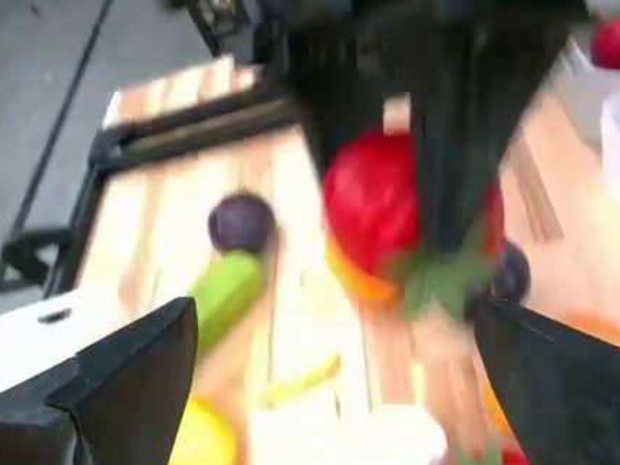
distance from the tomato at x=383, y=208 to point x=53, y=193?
Close to 2462 millimetres.
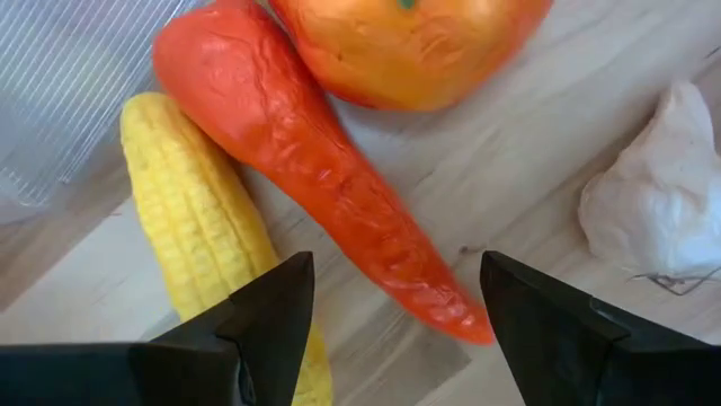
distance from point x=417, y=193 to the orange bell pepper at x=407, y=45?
Close to 63 millimetres.
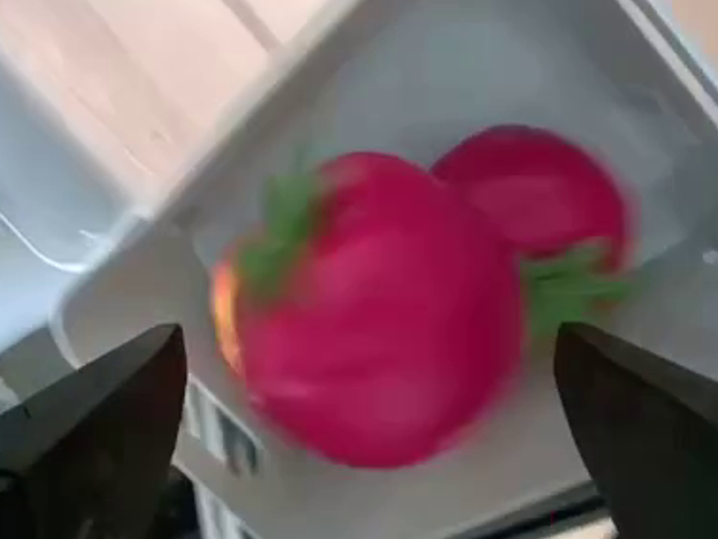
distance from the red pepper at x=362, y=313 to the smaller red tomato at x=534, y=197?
Close to 71 millimetres.
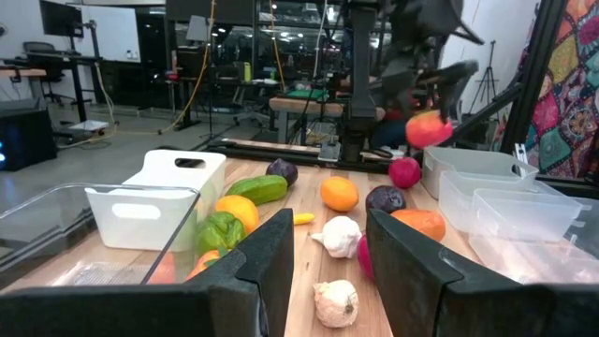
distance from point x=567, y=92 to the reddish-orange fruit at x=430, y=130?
Close to 2706 millimetres.
